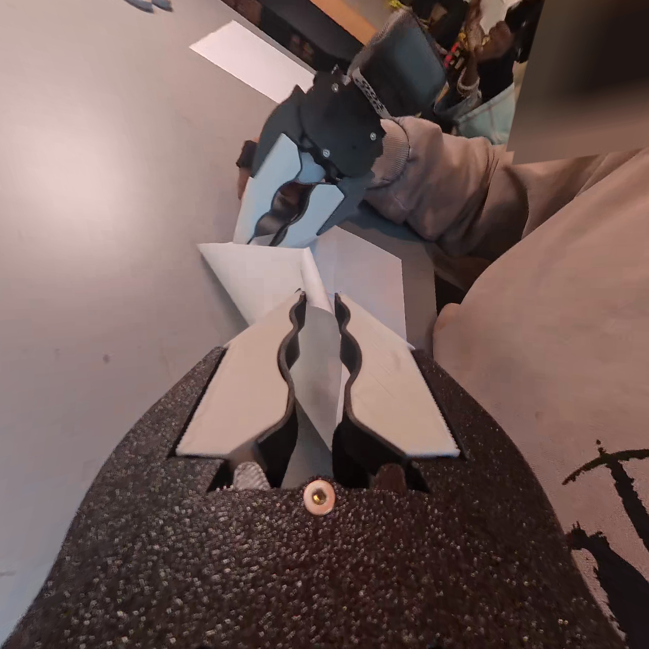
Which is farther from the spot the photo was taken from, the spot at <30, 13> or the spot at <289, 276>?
spot at <30, 13>
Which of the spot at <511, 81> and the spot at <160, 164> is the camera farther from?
spot at <511, 81>
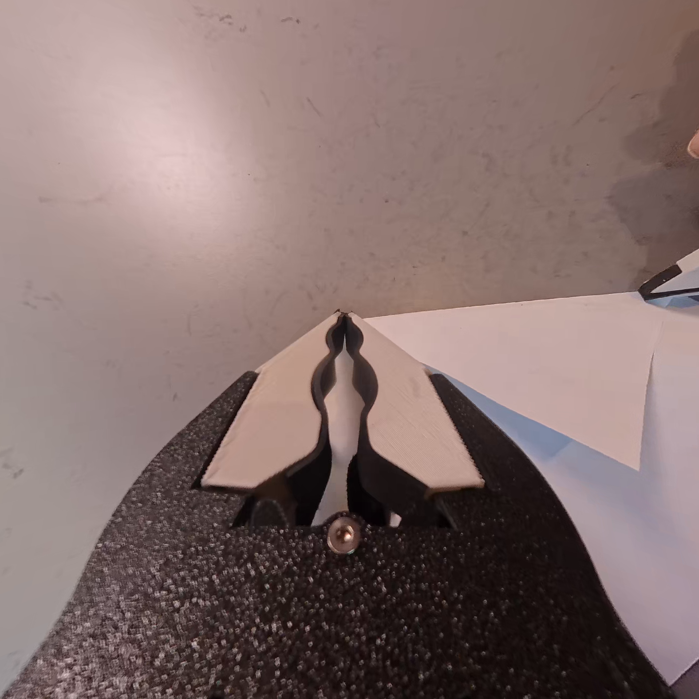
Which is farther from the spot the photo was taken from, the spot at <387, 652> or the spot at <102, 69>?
spot at <102, 69>
